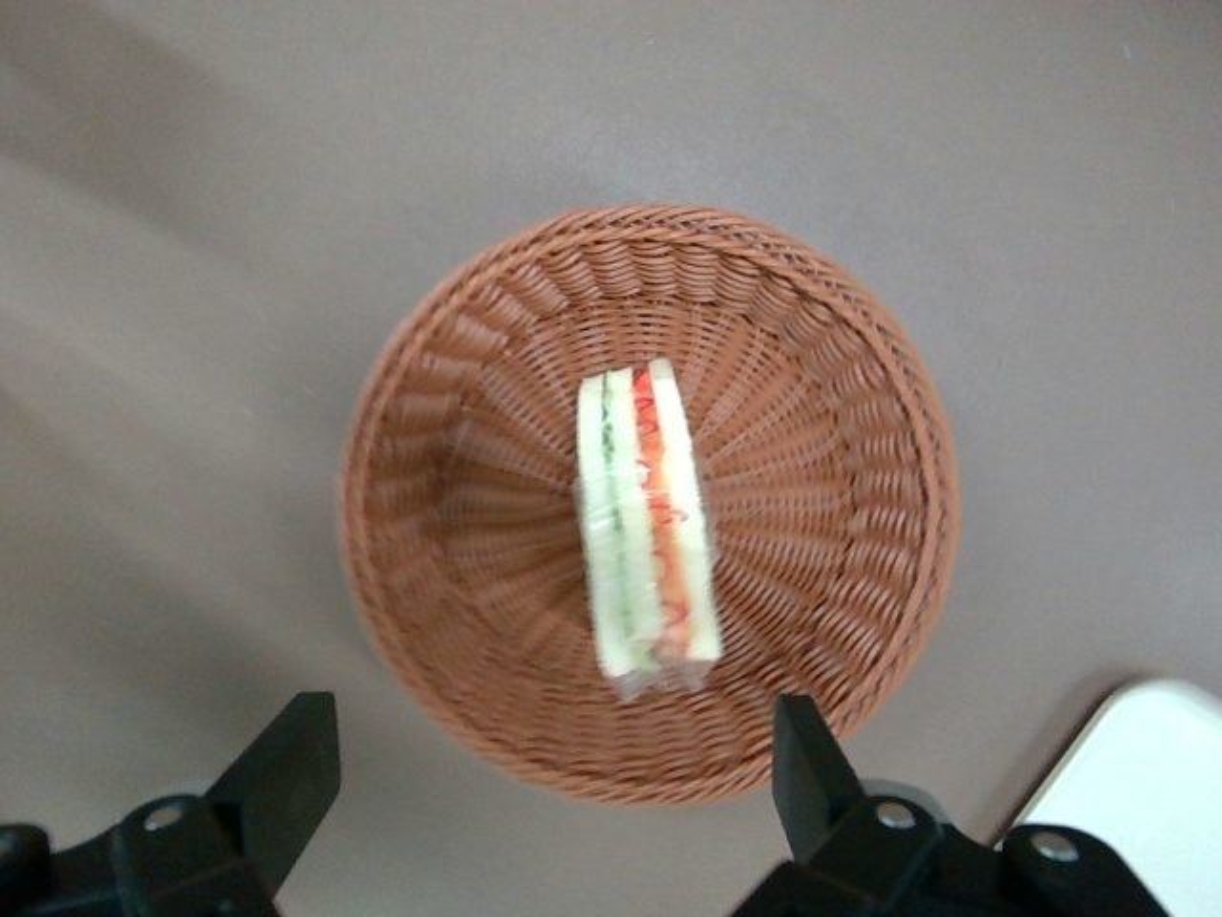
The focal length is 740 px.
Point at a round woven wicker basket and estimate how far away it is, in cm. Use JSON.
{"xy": [825, 457], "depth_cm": 38.4}
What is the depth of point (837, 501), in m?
0.388
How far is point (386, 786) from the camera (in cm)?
43.6
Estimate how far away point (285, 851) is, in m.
0.125
